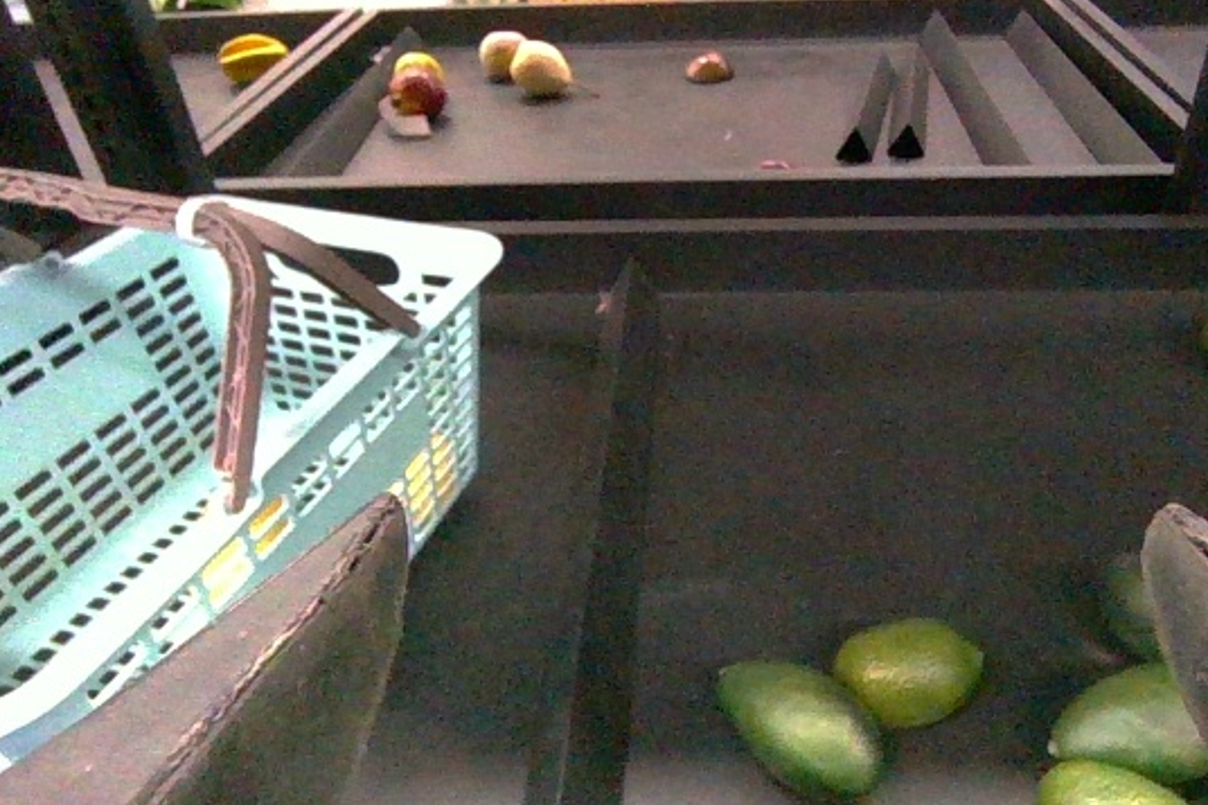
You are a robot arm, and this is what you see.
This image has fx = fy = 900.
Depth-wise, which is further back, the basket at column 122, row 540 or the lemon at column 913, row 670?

basket

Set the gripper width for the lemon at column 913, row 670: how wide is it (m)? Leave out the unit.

0.066

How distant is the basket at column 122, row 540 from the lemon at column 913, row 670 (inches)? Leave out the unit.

21.2

